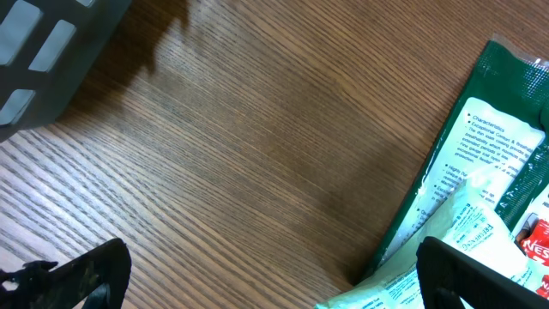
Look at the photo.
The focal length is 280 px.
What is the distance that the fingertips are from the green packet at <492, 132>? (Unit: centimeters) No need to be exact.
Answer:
Approximately 17 centimeters.
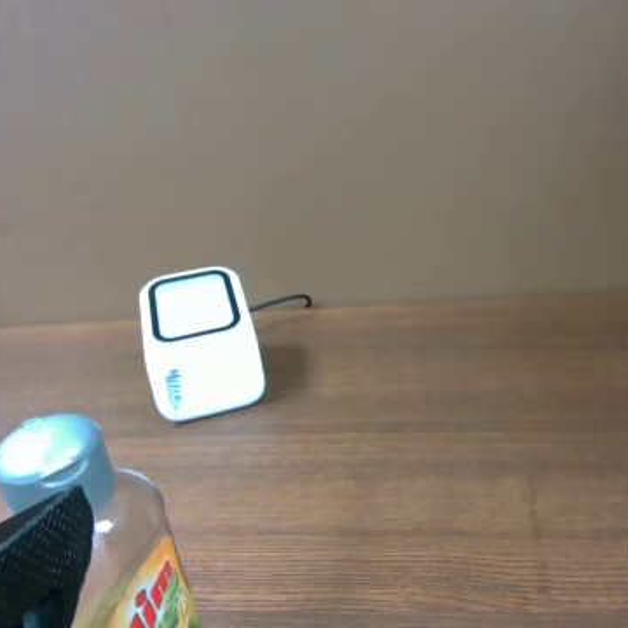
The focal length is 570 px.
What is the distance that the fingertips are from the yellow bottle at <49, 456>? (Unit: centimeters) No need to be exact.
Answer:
Approximately 12 centimeters.
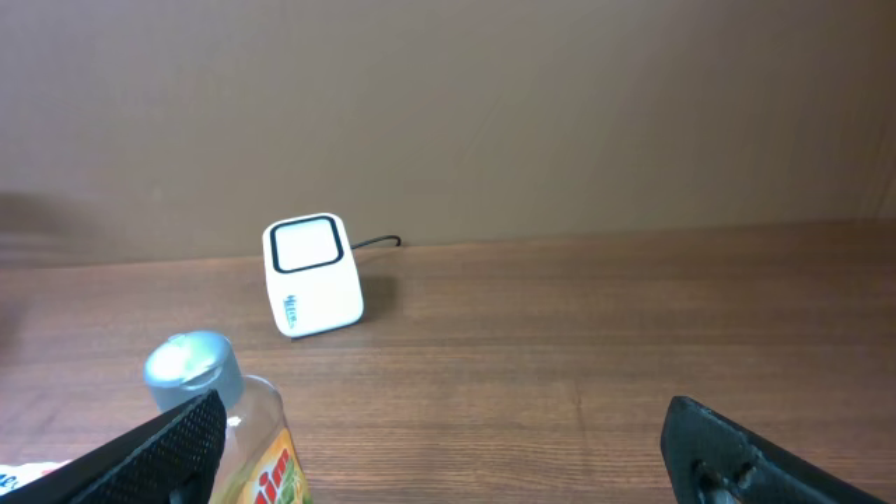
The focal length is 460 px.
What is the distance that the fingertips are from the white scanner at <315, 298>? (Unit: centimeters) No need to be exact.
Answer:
Approximately 38 centimeters.
